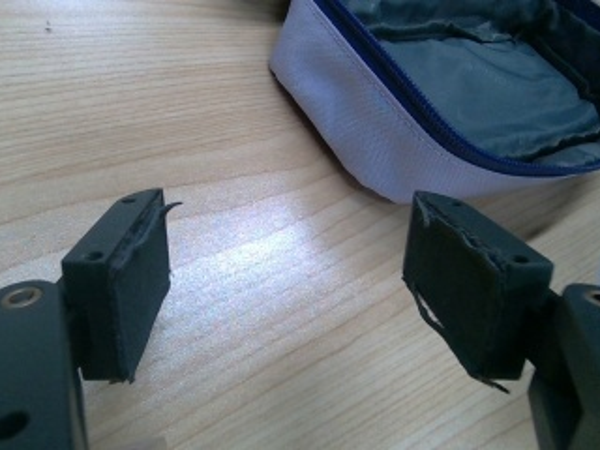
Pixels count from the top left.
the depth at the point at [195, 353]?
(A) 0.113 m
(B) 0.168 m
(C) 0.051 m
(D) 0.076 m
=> A
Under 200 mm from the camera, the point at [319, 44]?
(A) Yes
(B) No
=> A
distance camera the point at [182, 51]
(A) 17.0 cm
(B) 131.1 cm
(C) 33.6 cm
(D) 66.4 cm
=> A
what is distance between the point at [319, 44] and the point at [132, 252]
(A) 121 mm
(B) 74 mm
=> A
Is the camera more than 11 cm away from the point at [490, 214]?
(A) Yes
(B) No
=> A
